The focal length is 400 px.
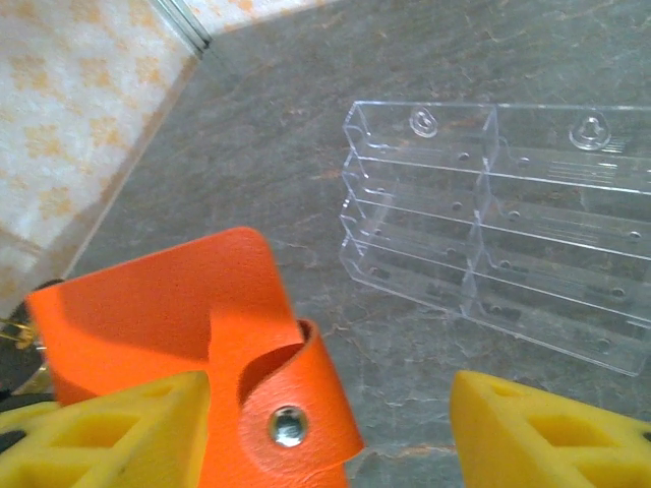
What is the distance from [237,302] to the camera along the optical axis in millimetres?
100

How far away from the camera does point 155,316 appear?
0.103m

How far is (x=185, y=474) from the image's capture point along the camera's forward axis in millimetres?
79

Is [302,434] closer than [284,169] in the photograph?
Yes

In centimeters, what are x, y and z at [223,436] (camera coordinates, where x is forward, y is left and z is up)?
(10.6, 2.9, -5.3)

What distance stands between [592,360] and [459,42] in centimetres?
33.3

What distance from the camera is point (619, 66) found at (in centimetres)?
31.4

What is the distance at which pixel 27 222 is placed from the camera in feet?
1.949

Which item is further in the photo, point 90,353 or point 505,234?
point 505,234

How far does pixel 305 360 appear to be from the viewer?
0.100m

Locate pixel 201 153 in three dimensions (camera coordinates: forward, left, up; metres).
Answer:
(0.546, 0.176, 0.121)

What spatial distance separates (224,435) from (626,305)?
0.242 m

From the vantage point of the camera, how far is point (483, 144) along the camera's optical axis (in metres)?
0.244

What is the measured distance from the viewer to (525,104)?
338 millimetres

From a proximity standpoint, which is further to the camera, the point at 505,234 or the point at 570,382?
the point at 505,234

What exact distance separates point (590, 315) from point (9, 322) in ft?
2.105

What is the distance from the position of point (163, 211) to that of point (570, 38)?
486mm

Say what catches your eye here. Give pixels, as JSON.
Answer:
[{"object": "clear acrylic tiered rack", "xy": [498, 234]}]
